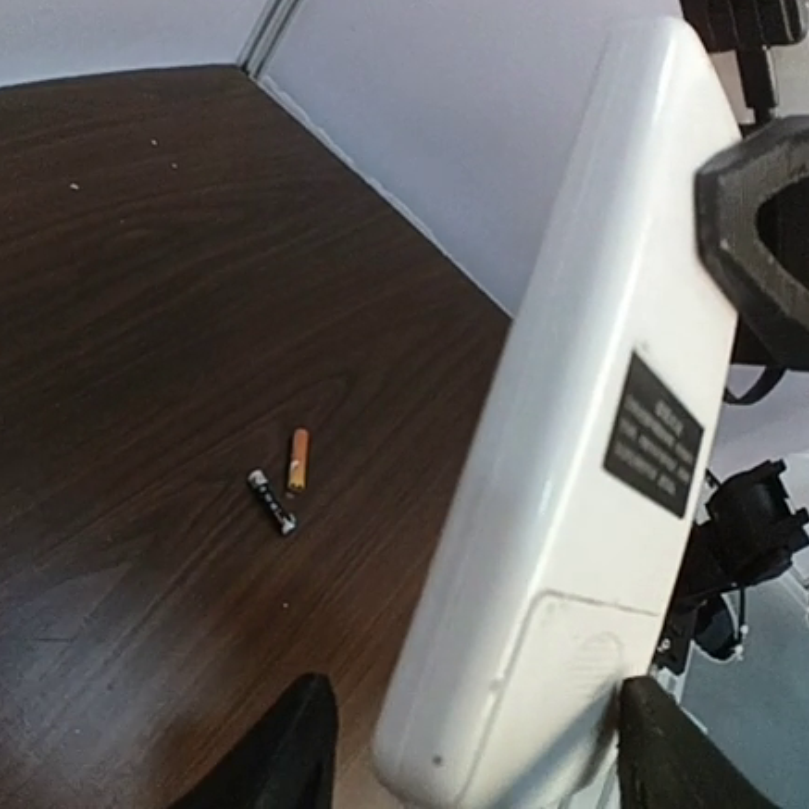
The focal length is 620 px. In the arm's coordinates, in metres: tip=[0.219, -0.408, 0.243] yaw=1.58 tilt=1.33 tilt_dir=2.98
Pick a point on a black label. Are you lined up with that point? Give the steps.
Black label: pixel (652, 448)
Spot straight below the gripper: (476, 706)
Gap right in the image ≈ 0.001 m
Gap up in the image ≈ 0.025 m
Image right, in the arm's axes = (cos(yaw), sin(yaw)) = (cos(1.58), sin(1.58)) = (-0.009, 1.000)
Image up, in the arm's axes = (-sin(yaw), cos(yaw)) = (-1.000, -0.009)
Move = gap right × image right + gap up × image up = 0.001 × (-0.009, 1.000) + 0.025 × (-1.000, -0.009) = (-0.025, 0.001) m
Target = tip + move = (0.219, -0.408) + (-0.025, 0.001) = (0.194, -0.407) m
Distance to move = √((-0.025)² + 0.001²) = 0.025 m
Lined up (within 0.02 m)? 0.025 ≥ 0.02, so no
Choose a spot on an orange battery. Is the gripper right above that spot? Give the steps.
Orange battery: pixel (298, 458)
Spot straight below the gripper: (476, 706)
Gap right in the image ≈ 0.014 m, after correcting for the viewing angle (in raw pixels, the point is left of the landing spot)
Gap up in the image ≈ 0.222 m
Image right, in the arm's axes = (cos(yaw), sin(yaw)) = (cos(1.58), sin(1.58)) = (-0.009, 1.000)
Image up, in the arm's axes = (-sin(yaw), cos(yaw)) = (-1.000, -0.009)
Move = gap right × image right + gap up × image up = 0.014 × (-0.009, 1.000) + 0.222 × (-1.000, -0.009) = (-0.222, 0.012) m
Target = tip + move = (0.219, -0.408) + (-0.222, 0.012) = (-0.003, -0.396) m
Distance to move = √((-0.222)² + 0.012²) = 0.222 m
Lined up (within 0.02 m)? 0.222 ≥ 0.02, so no
